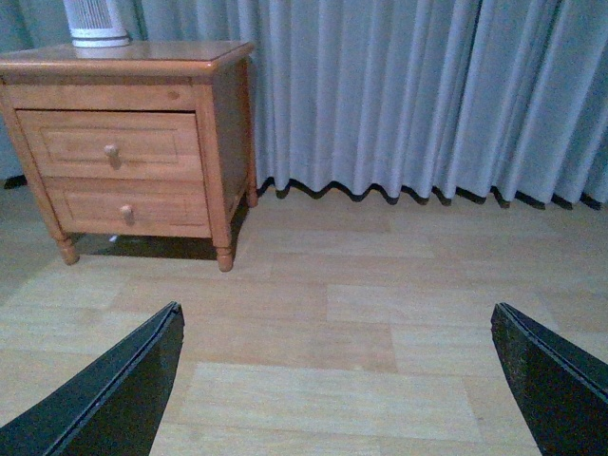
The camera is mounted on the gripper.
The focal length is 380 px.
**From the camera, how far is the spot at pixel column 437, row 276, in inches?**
37.8

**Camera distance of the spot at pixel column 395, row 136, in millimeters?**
1162

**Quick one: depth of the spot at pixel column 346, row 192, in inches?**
52.8

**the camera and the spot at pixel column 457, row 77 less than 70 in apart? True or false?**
true

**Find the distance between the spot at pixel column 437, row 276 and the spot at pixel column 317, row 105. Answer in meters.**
0.595

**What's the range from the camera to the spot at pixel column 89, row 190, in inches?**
34.2

